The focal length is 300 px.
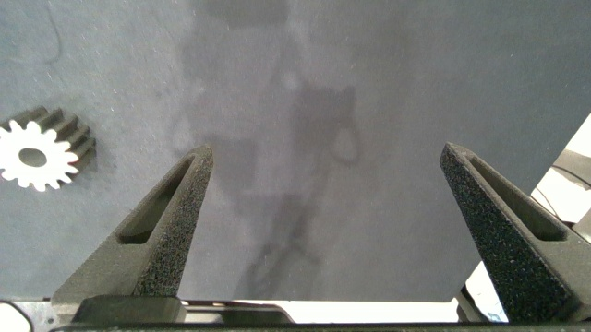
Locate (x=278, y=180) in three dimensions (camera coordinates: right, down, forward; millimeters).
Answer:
(-19, 13, 272)

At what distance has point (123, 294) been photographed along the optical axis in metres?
0.063

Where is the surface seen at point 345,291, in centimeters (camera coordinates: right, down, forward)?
(5.7, 15.5, 37.0)

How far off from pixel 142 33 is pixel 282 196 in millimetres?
169

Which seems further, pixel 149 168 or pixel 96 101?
pixel 149 168

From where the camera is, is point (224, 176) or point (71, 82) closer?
point (71, 82)

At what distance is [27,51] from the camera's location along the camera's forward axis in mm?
189

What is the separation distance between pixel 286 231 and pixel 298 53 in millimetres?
173

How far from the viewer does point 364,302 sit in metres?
0.387

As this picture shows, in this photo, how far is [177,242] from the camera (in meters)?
0.090

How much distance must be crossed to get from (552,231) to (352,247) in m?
0.262

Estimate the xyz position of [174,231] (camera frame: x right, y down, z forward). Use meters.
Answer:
(-0.036, 0.019, 0.086)

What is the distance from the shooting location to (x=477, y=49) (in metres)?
0.245

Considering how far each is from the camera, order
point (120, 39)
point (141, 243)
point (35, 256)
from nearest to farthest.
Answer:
1. point (141, 243)
2. point (120, 39)
3. point (35, 256)

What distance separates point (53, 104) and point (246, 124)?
0.133 metres

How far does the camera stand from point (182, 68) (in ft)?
0.692

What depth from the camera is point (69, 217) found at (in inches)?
9.89

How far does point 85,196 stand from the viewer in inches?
9.64

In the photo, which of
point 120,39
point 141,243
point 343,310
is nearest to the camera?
point 141,243

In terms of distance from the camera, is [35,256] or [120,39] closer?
[120,39]

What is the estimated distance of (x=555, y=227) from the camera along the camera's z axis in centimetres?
8.1

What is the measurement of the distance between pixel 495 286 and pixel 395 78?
189 millimetres

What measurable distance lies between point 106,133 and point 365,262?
289mm
